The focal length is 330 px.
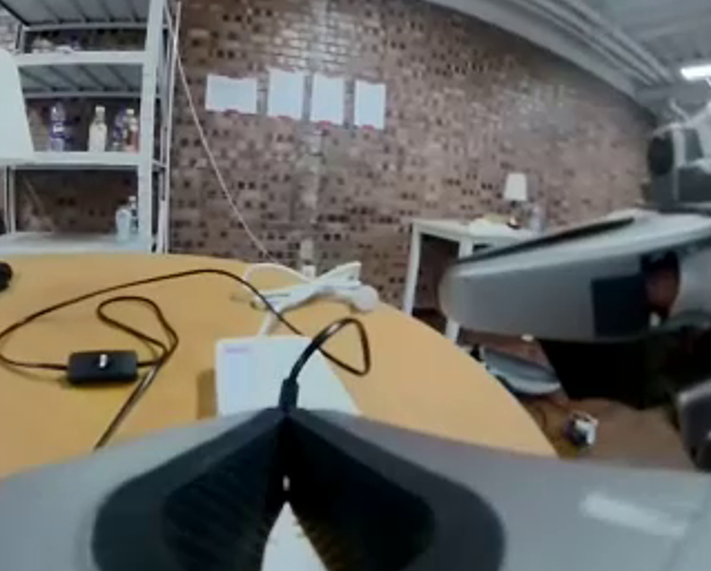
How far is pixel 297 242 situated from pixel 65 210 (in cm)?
132.6

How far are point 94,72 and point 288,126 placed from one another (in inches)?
40.56

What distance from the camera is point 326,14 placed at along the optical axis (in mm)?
1572

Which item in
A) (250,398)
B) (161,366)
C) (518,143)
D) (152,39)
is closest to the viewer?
(250,398)

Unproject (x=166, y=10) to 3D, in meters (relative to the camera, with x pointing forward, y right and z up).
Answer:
(1.073, -0.819, 1.299)

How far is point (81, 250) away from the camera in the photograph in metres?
1.003

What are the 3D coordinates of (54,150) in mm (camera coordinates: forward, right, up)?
(880, -1142, 513)

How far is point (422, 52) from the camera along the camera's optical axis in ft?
6.184

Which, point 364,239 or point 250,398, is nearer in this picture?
point 250,398

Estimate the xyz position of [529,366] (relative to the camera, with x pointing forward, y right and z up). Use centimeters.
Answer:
(174.3, 91.8, -43.0)

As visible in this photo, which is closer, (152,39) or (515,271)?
(515,271)

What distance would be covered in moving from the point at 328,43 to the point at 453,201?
4.281 feet

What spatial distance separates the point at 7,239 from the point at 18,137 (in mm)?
1370

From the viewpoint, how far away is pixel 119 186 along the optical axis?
54.48 inches

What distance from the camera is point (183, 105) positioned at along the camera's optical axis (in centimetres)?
141.4

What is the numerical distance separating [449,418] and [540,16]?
321.7 cm

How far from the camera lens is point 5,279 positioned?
32.0cm

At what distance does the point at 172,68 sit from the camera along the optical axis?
51.54 inches

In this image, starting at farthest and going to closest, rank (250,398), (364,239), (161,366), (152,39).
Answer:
(364,239)
(152,39)
(161,366)
(250,398)

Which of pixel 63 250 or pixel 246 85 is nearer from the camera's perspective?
pixel 63 250

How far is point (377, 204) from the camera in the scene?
2050 mm

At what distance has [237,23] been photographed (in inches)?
54.74

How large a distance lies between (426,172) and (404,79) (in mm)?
610
